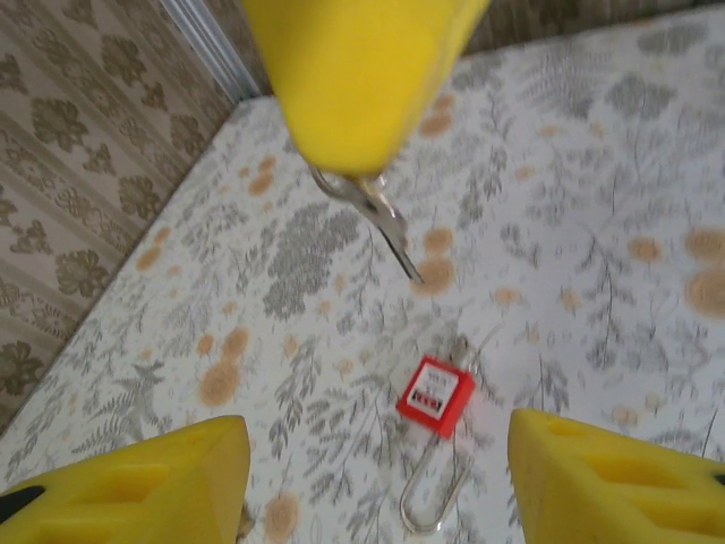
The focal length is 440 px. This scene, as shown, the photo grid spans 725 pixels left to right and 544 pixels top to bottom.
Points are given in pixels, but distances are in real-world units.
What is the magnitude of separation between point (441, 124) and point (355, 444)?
366 millimetres

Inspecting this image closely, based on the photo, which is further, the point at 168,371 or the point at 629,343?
the point at 168,371

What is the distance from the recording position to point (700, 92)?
39.0 centimetres

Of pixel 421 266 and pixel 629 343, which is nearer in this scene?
pixel 629 343

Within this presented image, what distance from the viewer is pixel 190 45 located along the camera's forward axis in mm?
731

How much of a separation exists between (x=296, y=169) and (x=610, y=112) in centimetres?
36.2

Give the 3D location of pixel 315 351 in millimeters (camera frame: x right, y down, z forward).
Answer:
(-45, 70, 390)

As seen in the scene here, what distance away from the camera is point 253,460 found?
0.350m

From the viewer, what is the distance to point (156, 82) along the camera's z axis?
0.683 m

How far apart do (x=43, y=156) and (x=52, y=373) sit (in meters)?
0.271

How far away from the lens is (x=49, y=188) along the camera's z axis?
0.560m

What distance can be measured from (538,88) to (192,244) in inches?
17.92

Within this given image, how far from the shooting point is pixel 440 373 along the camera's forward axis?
1.013 feet

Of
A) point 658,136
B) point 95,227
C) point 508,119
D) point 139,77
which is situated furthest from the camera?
point 139,77

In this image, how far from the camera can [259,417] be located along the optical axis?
0.372 meters

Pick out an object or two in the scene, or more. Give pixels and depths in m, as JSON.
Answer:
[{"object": "key", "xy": [383, 221], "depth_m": 0.087}]

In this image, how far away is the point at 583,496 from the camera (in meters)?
0.061

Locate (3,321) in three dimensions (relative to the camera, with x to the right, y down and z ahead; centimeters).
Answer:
(-43.4, 5.8, 52.3)
